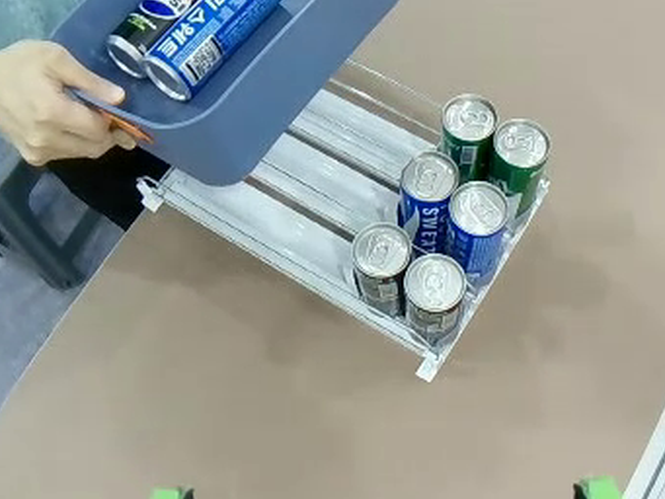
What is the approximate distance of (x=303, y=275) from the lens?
2.376 ft

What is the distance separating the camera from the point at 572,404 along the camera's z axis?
0.65m

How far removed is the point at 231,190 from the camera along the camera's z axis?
0.78 metres

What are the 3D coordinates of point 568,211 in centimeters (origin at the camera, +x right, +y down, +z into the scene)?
(25.5, -4.3, 73.2)

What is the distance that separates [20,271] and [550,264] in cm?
154.0

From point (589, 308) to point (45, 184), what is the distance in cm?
160.7

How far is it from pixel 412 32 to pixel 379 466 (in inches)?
20.72

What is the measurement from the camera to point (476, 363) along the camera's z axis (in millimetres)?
676

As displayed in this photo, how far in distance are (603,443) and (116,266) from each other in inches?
21.63

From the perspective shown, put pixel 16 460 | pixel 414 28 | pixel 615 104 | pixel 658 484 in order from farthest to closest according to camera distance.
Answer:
1. pixel 414 28
2. pixel 615 104
3. pixel 658 484
4. pixel 16 460

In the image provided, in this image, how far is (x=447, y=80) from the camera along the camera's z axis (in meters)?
0.82

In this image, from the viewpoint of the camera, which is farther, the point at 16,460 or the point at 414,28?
the point at 414,28

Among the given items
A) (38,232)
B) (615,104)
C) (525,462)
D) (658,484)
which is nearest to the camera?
(525,462)

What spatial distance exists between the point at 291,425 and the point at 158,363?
15.6 cm

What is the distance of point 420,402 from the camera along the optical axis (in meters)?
0.67

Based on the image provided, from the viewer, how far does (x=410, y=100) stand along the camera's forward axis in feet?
2.65

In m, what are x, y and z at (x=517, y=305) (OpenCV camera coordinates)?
(0.188, 0.056, 0.696)

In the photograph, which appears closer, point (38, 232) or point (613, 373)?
point (613, 373)

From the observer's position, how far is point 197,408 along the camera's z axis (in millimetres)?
688

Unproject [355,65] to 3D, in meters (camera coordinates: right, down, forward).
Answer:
(0.027, -0.224, 0.835)

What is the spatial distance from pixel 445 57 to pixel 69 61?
48.6cm

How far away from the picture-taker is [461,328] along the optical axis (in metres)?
0.67

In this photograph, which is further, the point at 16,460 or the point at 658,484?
the point at 658,484
